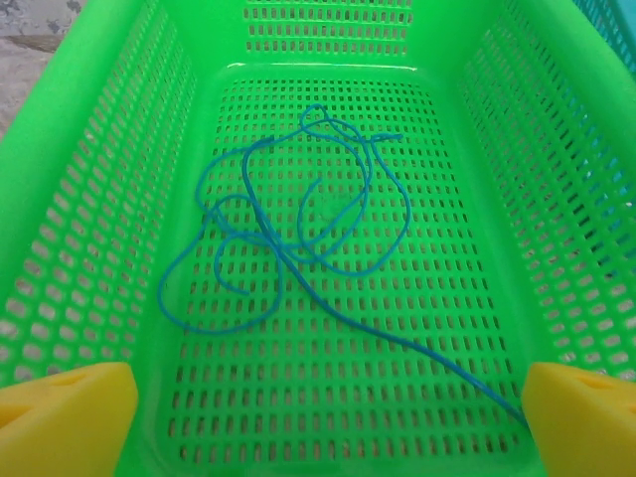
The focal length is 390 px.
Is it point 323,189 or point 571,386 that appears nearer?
point 571,386

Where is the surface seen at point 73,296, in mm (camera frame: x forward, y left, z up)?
(154, 99, -23)

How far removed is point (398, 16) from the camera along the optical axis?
304 mm

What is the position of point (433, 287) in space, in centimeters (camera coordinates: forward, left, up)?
(21.9, -6.2, -2.7)

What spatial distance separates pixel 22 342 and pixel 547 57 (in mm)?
276

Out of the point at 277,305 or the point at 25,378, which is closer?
the point at 25,378

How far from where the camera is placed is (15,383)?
120 millimetres

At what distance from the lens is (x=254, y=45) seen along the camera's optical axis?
314mm

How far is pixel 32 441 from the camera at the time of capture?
0.064m

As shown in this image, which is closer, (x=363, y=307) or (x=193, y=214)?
(x=363, y=307)

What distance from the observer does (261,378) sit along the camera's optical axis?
0.192 metres

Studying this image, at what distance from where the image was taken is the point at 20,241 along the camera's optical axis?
0.128 meters

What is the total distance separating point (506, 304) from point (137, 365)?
0.193 m

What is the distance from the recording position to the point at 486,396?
0.188 m

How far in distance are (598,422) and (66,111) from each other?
7.75 inches

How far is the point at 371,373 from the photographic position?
0.193 metres

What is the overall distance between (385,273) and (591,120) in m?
0.126

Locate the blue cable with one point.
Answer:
(299, 257)
